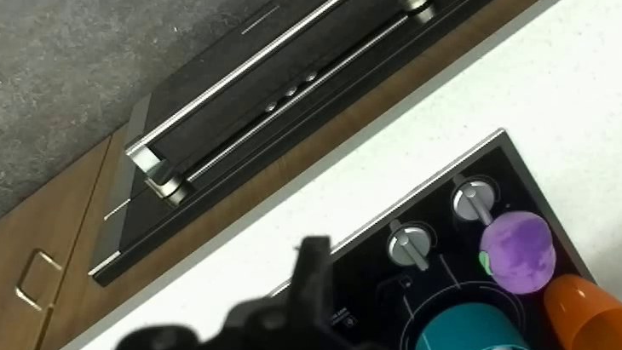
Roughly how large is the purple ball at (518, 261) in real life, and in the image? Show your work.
True span ≈ 7.3 cm
Endpoints: (512, 212), (523, 293)
Span in pixels = √((523 - 512)² + (293 - 212)²) = 82 px
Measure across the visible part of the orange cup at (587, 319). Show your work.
True span ≈ 6.8 cm
Endpoints: (558, 336), (621, 302)
Span in pixels = √((621 - 558)² + (336 - 302)²) = 72 px
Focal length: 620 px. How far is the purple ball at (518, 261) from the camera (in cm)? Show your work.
Distance from the camera = focal length · true span / span in pixels = 620 · 7.3 / 82 = 55.2 cm
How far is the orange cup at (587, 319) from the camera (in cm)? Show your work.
Distance from the camera = focal length · true span / span in pixels = 620 · 6.8 / 72 = 58.6 cm
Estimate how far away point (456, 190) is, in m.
0.57
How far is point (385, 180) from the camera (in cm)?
56.0
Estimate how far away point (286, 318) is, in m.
0.12
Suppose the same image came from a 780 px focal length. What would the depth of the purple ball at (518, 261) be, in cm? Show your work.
Distance from the camera = focal length · true span / span in pixels = 780 · 7.3 / 82 = 69.4 cm
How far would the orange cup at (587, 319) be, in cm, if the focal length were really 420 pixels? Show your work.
Distance from the camera = focal length · true span / span in pixels = 420 · 6.8 / 72 = 39.7 cm
